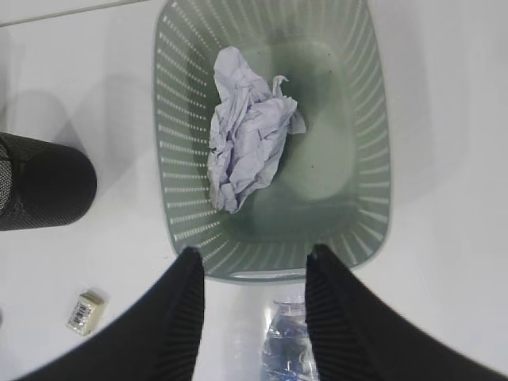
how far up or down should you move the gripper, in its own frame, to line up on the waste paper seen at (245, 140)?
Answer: 3.0cm down.
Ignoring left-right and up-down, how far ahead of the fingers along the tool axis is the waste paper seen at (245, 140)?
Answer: ~19.6cm.
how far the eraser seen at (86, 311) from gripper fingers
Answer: ~30.3cm.
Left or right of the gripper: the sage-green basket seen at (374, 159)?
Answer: Right.
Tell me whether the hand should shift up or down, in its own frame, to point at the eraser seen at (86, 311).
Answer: Down.
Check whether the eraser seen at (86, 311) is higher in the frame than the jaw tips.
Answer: No.
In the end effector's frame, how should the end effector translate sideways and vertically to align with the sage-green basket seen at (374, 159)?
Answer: 9.2cm right, then 3.4cm down.
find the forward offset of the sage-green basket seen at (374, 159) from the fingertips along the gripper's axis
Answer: ~16.2cm.
